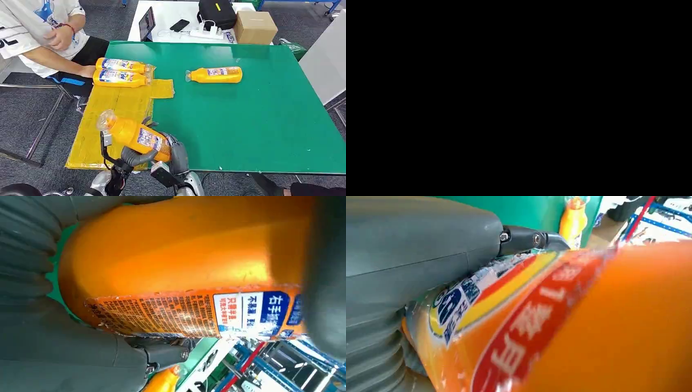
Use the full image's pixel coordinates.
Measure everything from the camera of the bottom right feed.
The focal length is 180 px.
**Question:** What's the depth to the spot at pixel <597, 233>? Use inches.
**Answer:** About 34.3 inches

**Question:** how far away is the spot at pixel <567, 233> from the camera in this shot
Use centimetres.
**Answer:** About 49.3 centimetres

